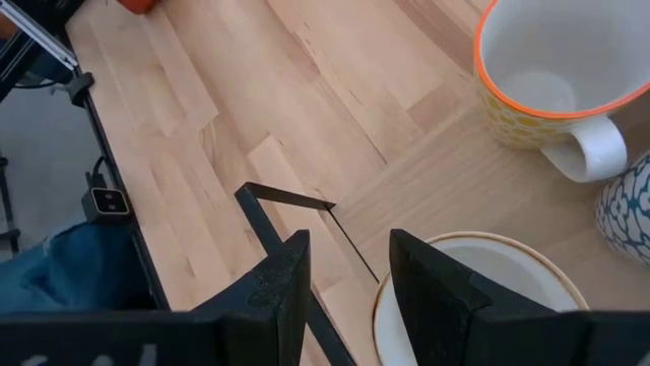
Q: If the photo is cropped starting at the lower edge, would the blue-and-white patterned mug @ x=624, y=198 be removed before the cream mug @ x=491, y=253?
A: no
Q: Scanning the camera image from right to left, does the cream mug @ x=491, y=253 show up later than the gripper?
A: no
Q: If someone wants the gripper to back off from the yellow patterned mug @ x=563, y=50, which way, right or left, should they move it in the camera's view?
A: left
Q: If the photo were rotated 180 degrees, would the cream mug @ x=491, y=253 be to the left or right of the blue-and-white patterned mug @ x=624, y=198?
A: right
